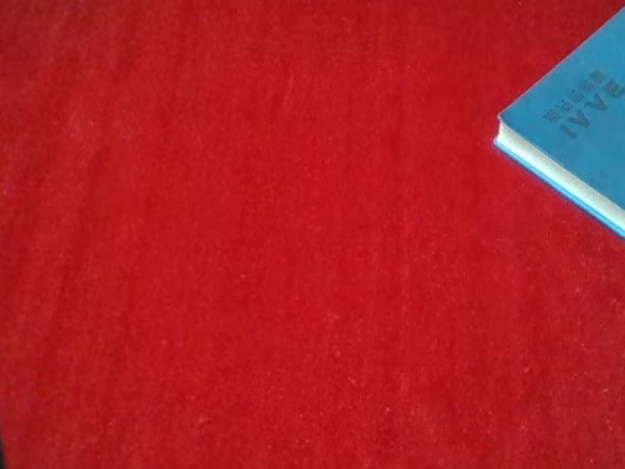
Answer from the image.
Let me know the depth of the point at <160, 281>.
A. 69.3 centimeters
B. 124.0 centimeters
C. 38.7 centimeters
C
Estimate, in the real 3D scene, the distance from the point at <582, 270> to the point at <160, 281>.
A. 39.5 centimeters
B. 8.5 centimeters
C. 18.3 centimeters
C
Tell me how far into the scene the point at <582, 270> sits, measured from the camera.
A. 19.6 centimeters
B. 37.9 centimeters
B
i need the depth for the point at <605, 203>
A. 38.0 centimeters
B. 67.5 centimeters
A
